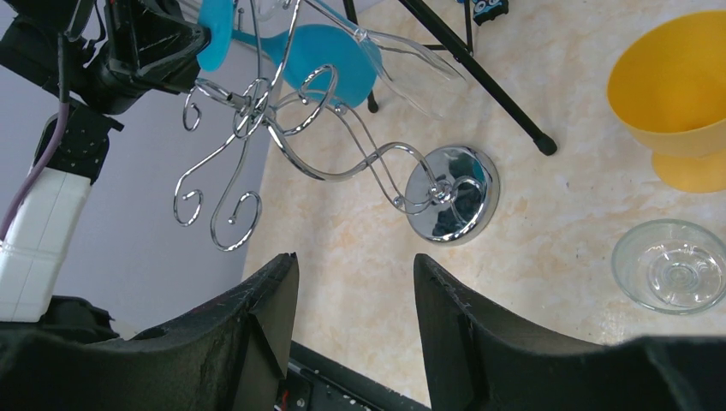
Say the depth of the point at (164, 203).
Maybe 84.6 cm.
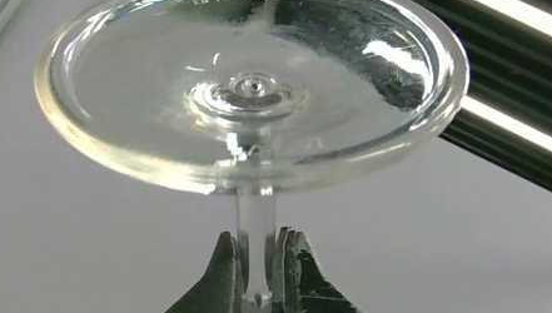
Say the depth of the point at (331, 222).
Maybe 74.8 cm.
